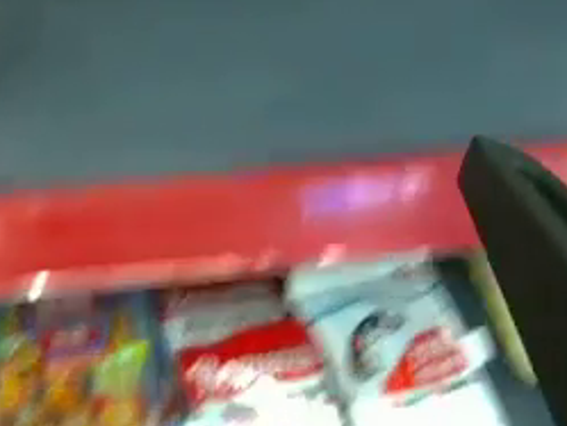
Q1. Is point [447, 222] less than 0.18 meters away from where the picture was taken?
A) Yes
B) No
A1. B) No

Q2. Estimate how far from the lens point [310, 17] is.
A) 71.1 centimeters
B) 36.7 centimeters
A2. B) 36.7 centimeters

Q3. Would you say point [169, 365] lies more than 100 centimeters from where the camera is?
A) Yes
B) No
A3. B) No

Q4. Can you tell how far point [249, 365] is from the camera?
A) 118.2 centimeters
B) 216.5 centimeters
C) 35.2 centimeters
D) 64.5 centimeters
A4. D) 64.5 centimeters

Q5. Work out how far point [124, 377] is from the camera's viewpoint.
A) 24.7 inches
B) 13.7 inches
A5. A) 24.7 inches

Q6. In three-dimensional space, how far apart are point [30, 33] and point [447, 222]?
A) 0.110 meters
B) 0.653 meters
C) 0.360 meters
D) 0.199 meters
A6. D) 0.199 meters

